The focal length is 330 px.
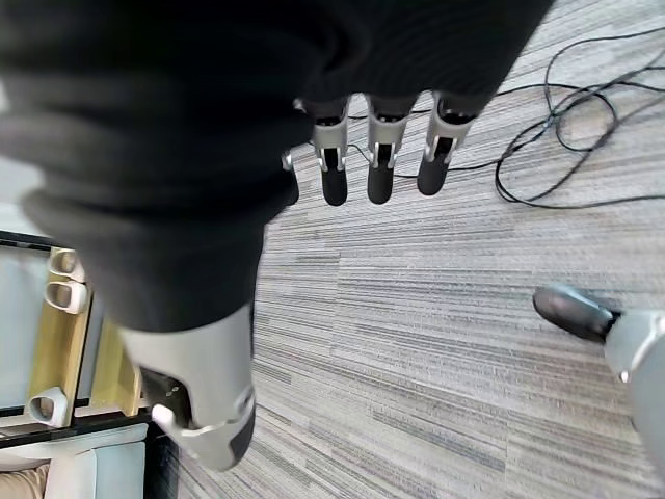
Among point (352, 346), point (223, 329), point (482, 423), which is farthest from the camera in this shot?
point (352, 346)

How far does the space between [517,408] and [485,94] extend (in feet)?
2.178

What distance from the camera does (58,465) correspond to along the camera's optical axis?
4.006 feet

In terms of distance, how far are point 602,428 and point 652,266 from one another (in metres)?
0.256

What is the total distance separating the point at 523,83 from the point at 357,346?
67.0 centimetres

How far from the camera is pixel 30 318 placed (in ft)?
3.535

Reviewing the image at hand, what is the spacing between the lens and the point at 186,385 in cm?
6.8

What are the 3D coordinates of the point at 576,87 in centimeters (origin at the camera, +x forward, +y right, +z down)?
(57.5, 45.7, -31.7)

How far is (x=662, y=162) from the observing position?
484 mm

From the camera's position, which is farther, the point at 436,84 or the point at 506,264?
the point at 506,264

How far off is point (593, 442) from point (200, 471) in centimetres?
126.6

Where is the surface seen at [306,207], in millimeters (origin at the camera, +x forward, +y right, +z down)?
(1056, -37, -193)

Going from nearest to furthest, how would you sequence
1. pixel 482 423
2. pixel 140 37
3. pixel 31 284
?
pixel 140 37 → pixel 482 423 → pixel 31 284

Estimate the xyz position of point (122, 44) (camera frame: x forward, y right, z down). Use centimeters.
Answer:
(3.9, -2.3, -2.7)

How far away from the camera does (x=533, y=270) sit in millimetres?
592

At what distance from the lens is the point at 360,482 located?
0.781 metres

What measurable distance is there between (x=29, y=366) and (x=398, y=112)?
142.0 centimetres

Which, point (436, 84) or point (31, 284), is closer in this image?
point (436, 84)

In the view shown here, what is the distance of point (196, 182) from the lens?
0.050 meters

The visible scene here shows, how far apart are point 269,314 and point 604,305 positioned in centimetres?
85.7

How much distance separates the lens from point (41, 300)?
43.18 inches

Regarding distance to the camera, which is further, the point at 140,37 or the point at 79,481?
the point at 79,481

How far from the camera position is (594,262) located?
1.739 ft
